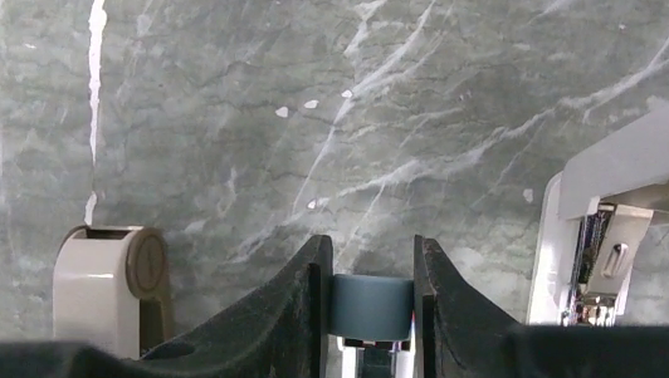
What is the distance between the surface at (312, 45) and the surface at (185, 232), measured point to point? Roughly is fine.
I get 9 cm.
In this picture, how far from the camera is the surface at (337, 260)? Roughly is fine.
It's roughly 21 cm from the lens.
What's the depth to the surface at (185, 232)? Roughly is fine.
Depth: 22 cm.
Let me know the depth of the surface at (264, 123). Roughly is fine.
The depth is 20 cm.
Camera distance of the surface at (312, 45)? Roughly is fine.
Approximately 19 cm.
